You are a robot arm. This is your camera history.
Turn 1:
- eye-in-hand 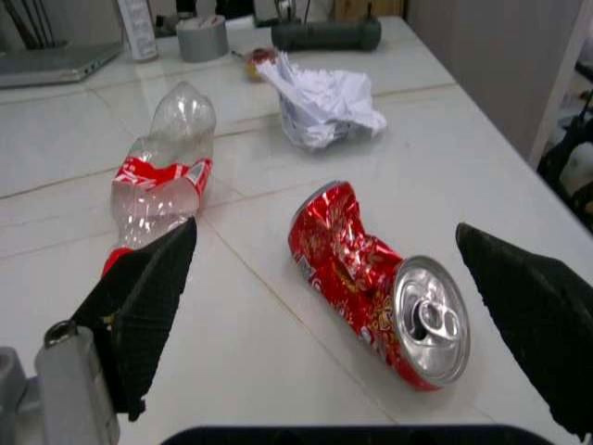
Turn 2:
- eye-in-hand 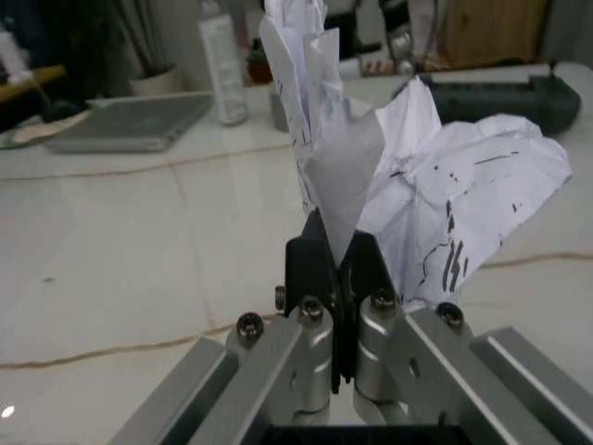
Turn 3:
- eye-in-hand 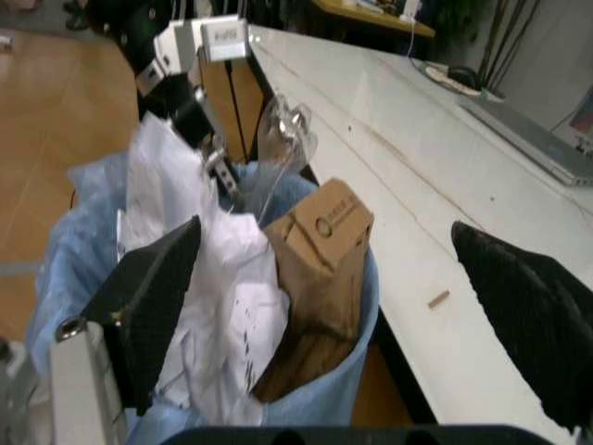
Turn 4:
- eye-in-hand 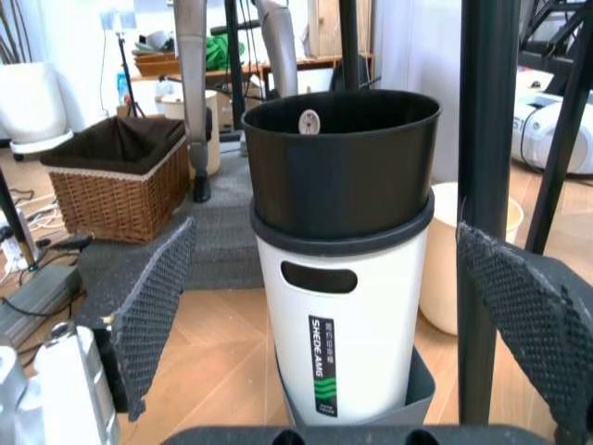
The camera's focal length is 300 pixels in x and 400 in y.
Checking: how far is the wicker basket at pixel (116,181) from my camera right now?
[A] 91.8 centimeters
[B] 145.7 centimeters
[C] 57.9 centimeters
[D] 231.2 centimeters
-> A
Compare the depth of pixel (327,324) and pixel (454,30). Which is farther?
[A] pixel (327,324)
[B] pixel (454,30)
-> B
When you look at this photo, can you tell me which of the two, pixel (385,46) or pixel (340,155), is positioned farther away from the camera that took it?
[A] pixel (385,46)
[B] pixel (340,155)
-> A
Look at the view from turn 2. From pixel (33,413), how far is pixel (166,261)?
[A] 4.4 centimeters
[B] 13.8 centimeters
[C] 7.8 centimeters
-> B
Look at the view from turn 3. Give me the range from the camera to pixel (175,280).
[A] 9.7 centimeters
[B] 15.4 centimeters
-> A
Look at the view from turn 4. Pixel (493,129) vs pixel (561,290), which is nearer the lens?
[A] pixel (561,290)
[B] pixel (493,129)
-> A
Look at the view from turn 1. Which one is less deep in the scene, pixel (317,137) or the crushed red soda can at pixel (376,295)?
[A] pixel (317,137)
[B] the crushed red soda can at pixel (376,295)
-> B
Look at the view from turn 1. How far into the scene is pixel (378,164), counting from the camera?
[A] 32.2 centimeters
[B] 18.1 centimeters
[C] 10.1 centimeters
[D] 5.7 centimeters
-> A
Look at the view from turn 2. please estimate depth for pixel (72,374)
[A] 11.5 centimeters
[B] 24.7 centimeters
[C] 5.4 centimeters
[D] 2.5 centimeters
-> B
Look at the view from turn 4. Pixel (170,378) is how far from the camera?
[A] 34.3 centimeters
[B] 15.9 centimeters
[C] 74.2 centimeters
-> C
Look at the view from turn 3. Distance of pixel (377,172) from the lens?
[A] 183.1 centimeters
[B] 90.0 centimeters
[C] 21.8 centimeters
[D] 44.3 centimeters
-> D
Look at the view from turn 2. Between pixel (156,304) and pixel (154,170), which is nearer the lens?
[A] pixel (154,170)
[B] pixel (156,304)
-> B
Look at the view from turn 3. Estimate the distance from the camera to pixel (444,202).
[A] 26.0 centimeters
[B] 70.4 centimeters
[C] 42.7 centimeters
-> C
